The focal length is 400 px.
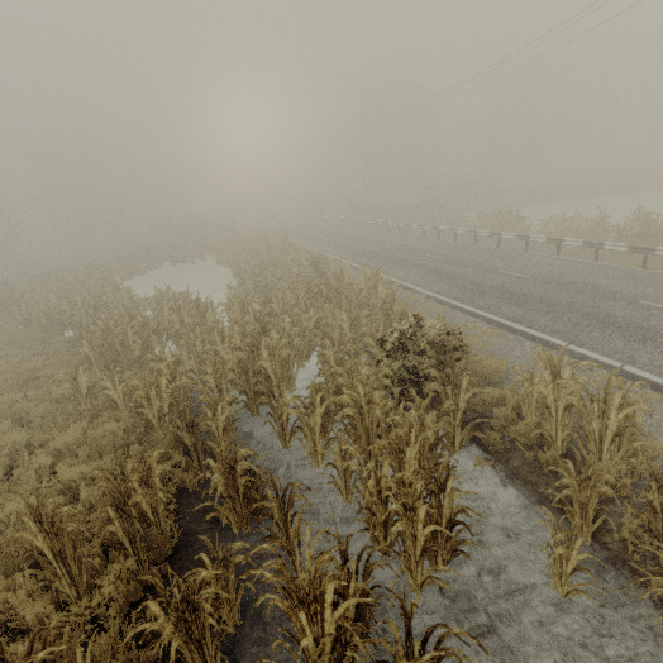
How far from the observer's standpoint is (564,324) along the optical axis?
1136 cm

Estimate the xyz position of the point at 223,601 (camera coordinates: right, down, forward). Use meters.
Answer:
(-1.27, 3.13, 4.68)

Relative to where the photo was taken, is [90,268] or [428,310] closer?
[428,310]

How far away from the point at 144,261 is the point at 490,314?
29382 millimetres

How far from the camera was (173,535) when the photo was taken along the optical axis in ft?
19.6

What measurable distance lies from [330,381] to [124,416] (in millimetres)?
4602

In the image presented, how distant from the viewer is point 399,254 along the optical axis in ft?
77.1

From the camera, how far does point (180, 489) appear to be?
7.39 m

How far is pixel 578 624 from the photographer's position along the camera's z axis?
4.74m

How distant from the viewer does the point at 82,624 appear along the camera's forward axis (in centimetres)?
496

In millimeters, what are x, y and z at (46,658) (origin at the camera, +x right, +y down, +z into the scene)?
(-2348, 2682, 3248)

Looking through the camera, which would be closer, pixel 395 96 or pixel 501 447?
pixel 501 447

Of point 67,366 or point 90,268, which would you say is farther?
point 90,268

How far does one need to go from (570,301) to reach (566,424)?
24.5ft

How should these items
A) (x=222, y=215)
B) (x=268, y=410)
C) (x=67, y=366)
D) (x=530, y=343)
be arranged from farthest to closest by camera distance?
1. (x=222, y=215)
2. (x=67, y=366)
3. (x=530, y=343)
4. (x=268, y=410)

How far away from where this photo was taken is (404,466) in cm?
572

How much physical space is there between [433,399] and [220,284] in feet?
70.1

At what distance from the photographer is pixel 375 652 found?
4.61 metres

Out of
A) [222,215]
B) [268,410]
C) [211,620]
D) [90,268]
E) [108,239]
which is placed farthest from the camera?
[108,239]
